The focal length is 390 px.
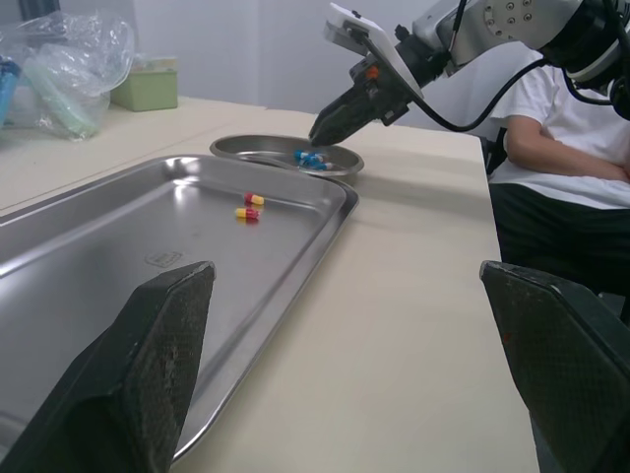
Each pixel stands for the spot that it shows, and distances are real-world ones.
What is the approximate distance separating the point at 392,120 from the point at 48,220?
11.51 inches

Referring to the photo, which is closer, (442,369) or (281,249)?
(442,369)

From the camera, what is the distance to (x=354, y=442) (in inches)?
6.08

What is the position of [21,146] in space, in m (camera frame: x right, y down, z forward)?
(-0.349, -0.104, 0.450)

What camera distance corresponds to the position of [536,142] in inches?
40.00

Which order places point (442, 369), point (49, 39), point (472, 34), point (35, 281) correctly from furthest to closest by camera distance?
point (49, 39) > point (472, 34) > point (35, 281) > point (442, 369)

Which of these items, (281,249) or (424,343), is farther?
(281,249)

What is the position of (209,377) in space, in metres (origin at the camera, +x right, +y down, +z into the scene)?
(-0.047, 0.061, 0.166)

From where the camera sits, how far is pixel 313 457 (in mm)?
148

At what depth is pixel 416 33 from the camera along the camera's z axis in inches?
13.90

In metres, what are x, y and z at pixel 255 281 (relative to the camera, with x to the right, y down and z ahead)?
(-0.039, 0.029, 0.244)

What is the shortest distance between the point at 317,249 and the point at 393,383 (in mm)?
94

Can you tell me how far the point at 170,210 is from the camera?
32.7cm

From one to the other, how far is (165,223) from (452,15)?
300mm

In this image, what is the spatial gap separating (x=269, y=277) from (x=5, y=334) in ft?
0.454

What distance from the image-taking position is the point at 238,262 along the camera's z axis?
10.38 inches

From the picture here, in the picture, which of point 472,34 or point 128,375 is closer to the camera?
point 128,375

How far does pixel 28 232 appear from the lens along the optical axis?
0.841 feet

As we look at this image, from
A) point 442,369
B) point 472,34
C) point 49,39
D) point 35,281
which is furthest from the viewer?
point 49,39

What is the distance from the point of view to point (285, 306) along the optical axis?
0.194 metres

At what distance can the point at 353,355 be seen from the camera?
7.75 inches

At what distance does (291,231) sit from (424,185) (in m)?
0.182

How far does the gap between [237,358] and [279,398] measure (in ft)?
0.092
